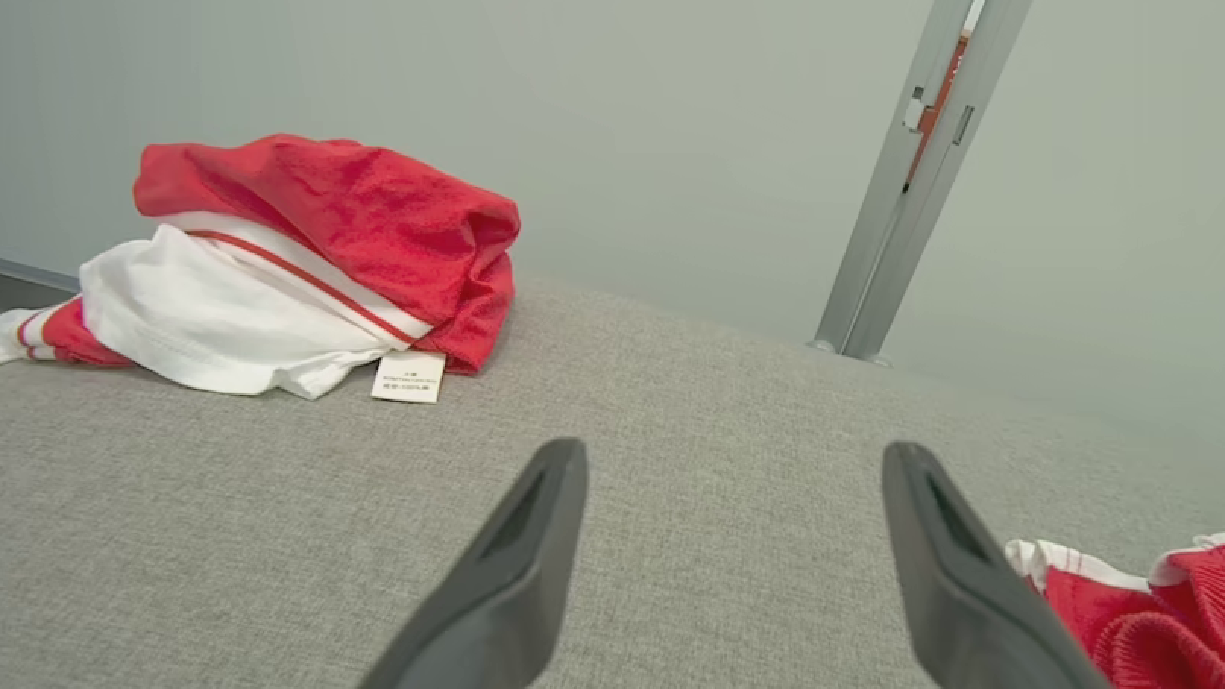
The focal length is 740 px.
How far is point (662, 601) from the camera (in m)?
0.252
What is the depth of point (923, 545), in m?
0.087
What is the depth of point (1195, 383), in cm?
78.9
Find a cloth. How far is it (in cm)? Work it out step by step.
Position in the image: (324, 257)
Opposite edges: (215, 390), (227, 148)
Size in the image = √((227 - 215)² + (390 - 148)²) = 242 px
Physical size ≈ 10.0 cm
Depth = focal length · physical size / size in the image = 740 · 10.0 / 242 = 30.6 cm
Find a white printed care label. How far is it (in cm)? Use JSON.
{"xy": [412, 368], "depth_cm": 32.2}
